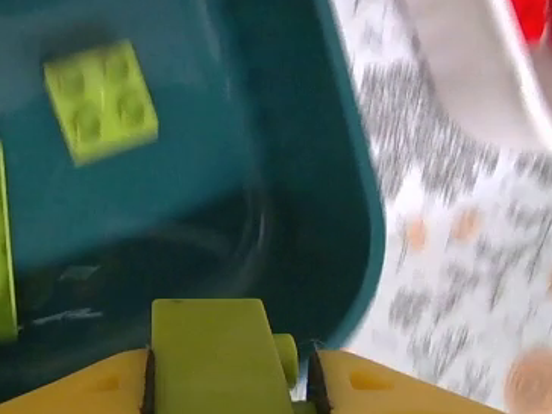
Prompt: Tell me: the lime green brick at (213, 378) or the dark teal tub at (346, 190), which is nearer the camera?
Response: the lime green brick

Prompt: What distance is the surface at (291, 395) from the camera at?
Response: around 90 mm

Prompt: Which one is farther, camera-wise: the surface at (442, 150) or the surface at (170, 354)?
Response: the surface at (442, 150)

